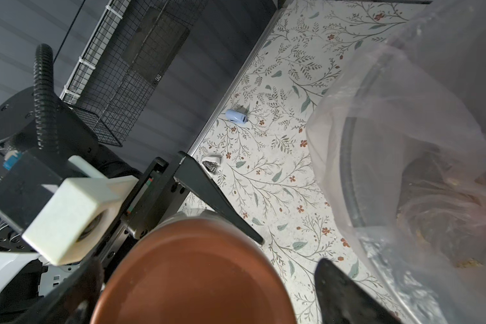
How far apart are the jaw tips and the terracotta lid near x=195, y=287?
~1.8 centimeters

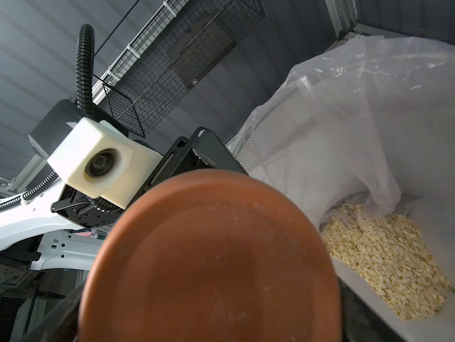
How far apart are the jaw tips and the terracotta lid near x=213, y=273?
~2.9 centimeters

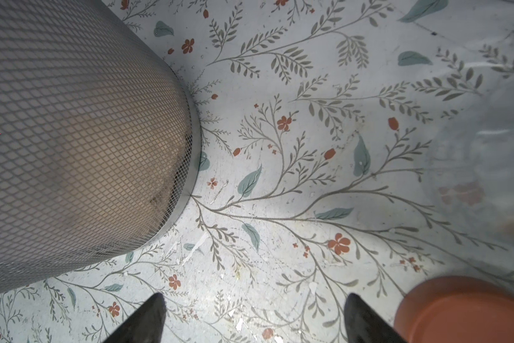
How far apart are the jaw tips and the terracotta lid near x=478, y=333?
~13.6 centimeters

